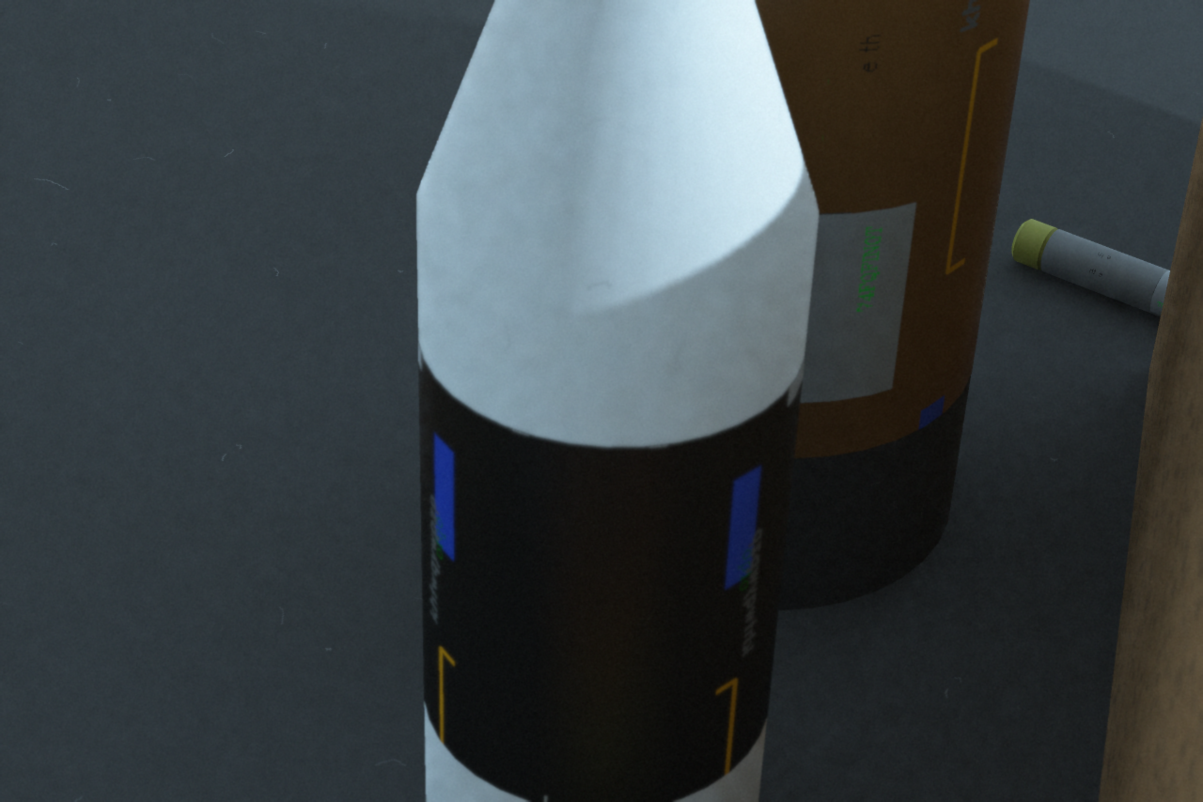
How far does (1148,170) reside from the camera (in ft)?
2.085

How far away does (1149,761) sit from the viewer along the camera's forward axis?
12.86 inches

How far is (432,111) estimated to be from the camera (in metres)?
0.649

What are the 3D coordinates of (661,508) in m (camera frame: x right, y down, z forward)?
(0.009, 0.016, 0.343)

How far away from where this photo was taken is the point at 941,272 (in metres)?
0.446

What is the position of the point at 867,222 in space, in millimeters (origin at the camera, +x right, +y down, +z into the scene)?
(49, -33, 428)

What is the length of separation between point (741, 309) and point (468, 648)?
79 millimetres

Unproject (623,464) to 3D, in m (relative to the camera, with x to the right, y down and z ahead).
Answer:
(0.003, 0.009, 0.337)

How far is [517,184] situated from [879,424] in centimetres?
15.7

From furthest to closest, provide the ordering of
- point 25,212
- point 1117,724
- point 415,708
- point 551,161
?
point 25,212
point 415,708
point 1117,724
point 551,161

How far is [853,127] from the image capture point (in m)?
0.415

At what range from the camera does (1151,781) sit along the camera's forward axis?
1.038 ft

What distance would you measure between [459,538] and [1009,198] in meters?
0.302

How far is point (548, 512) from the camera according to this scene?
0.344 meters

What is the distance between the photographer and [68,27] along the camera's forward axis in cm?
68.2

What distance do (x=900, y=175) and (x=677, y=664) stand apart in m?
0.111

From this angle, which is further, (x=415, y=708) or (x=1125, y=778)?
(x=415, y=708)

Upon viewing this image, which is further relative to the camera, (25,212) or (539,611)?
(25,212)

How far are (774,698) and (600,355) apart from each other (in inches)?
6.05

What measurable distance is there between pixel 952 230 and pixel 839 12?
5.9 cm

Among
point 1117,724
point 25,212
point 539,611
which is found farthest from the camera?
point 25,212

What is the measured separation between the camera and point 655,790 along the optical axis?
14.91 inches
